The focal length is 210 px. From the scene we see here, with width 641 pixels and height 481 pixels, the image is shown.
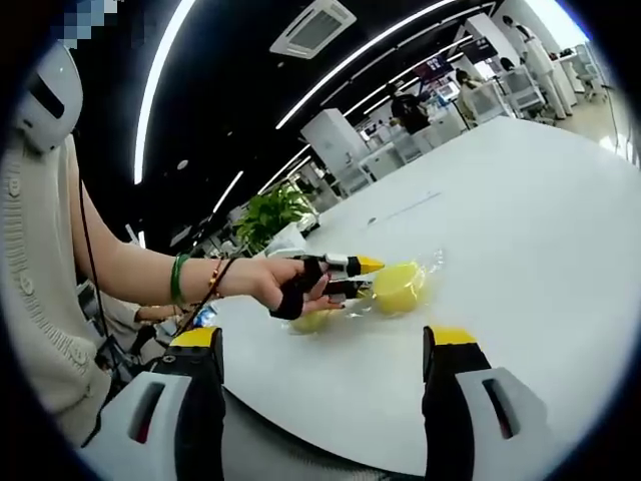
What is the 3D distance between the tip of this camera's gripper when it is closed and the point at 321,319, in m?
0.27

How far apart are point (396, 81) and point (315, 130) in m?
3.14

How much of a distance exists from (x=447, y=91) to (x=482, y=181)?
3.25 m

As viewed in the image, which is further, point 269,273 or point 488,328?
point 269,273

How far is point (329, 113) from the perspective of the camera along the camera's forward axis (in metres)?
5.50

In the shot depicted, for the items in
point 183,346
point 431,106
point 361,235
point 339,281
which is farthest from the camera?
point 431,106

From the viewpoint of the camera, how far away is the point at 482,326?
0.16 meters

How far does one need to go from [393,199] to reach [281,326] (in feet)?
1.81

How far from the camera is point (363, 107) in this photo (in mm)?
5790

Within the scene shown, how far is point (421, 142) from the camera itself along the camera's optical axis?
247.5cm

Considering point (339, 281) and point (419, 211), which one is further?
point (419, 211)

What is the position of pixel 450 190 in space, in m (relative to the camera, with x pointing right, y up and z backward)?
(0.325, 0.117, -0.460)

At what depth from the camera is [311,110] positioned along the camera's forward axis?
5.22m

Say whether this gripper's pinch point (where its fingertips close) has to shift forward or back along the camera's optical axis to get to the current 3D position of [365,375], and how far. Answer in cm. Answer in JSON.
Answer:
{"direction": "forward", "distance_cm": 8.5}

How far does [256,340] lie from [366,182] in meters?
3.29

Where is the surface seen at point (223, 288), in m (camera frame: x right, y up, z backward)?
(-0.119, -0.062, -0.231)

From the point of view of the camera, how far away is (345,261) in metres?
0.31

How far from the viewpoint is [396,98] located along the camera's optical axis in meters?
2.30

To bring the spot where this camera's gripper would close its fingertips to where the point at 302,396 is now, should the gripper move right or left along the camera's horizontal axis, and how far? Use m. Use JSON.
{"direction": "left", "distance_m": 0.039}

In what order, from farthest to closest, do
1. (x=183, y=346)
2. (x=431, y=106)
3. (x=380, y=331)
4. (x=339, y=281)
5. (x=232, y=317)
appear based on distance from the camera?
(x=431, y=106), (x=232, y=317), (x=339, y=281), (x=380, y=331), (x=183, y=346)

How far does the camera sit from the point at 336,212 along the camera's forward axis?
3.939ft

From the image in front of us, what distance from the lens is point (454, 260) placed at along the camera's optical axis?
0.27 m

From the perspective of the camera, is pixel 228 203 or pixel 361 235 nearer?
pixel 361 235

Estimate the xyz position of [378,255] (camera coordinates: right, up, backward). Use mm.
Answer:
(125, -41, -462)

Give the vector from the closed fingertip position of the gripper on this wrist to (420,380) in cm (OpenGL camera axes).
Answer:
(8.8, -9.1, -3.4)

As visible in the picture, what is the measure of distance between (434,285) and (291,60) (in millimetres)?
3573

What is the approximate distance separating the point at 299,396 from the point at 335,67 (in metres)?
4.50
